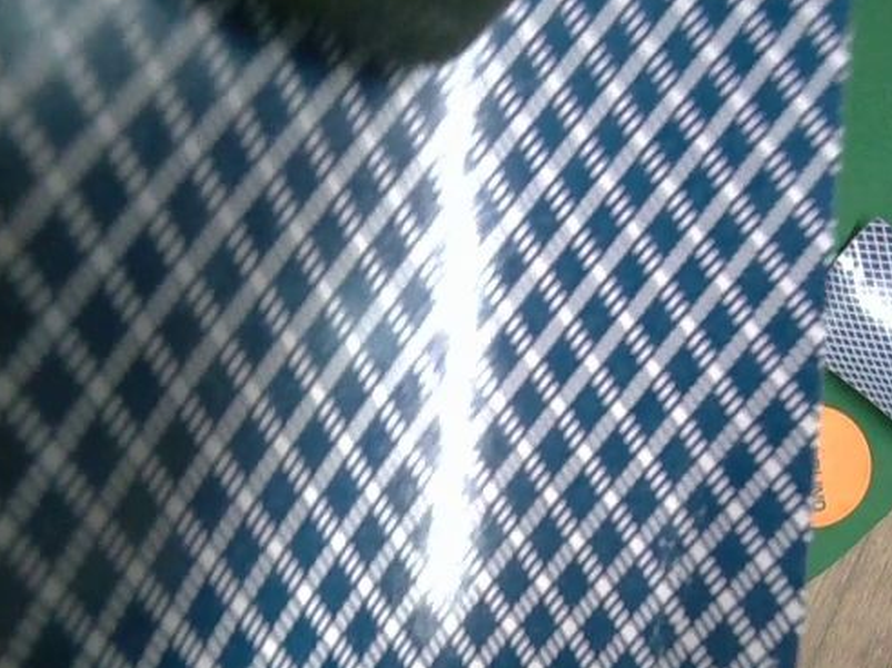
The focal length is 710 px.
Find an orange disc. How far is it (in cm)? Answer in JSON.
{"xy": [843, 454], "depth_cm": 27.9}
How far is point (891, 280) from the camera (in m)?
0.278
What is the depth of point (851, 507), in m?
0.280
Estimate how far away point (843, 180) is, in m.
0.285
